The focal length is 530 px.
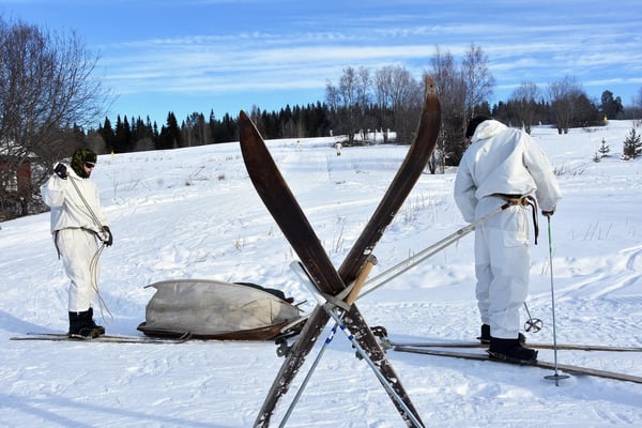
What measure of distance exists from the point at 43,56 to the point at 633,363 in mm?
23422

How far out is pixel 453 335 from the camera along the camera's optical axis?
501 cm

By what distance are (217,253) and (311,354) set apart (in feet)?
17.7

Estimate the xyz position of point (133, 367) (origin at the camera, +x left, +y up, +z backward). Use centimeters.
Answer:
(160, -130, -454)

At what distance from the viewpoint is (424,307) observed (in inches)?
235

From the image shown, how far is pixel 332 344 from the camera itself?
16.0ft

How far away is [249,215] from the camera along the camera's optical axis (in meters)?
13.5

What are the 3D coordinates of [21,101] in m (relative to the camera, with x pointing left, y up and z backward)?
(11.74, 4.43, -20.97)

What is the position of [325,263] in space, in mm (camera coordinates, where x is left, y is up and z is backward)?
(-22, -230, -2473)

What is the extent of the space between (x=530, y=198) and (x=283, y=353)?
101 inches

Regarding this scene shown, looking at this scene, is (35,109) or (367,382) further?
(35,109)

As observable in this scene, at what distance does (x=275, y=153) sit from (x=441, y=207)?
28459 mm

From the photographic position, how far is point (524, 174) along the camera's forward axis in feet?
13.6

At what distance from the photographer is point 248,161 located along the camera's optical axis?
87.6 inches

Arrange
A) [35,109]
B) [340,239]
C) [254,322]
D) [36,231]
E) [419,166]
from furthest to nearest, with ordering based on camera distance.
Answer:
1. [35,109]
2. [36,231]
3. [340,239]
4. [254,322]
5. [419,166]

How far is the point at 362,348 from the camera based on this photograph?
2.61 m

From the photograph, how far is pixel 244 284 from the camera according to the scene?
18.4ft

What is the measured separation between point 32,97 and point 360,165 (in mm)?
16635

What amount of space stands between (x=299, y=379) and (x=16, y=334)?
3.61 meters

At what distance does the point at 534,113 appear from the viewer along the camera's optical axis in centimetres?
6250

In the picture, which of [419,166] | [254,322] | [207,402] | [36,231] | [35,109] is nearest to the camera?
[419,166]

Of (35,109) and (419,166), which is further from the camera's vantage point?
(35,109)

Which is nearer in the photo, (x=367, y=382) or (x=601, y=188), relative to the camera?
(x=367, y=382)
